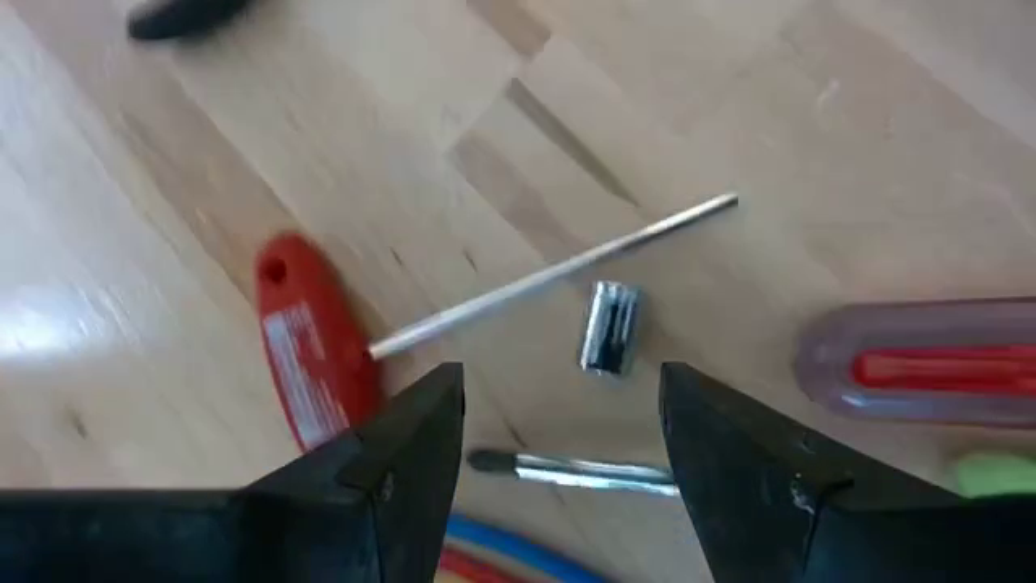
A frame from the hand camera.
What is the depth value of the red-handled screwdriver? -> 9.5 centimetres.
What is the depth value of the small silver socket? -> 12.3 centimetres.
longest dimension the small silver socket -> 2.1 centimetres.
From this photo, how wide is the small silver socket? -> 1.2 centimetres.
